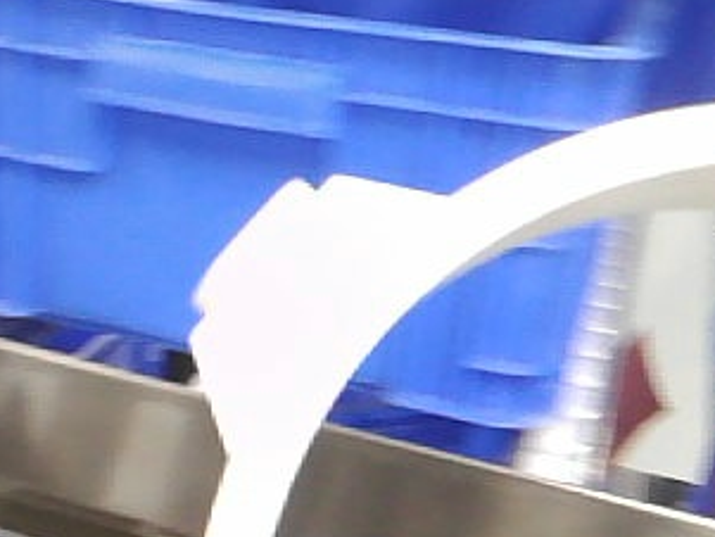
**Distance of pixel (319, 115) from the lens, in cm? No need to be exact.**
That's 47 centimetres.

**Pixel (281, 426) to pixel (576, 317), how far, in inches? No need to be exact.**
About 16 inches apart.

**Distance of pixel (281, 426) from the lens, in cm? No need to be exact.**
12 centimetres from the camera.

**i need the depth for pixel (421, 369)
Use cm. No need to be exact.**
I'd say 54 centimetres.

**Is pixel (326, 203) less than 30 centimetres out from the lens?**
yes

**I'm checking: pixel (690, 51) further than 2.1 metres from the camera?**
no

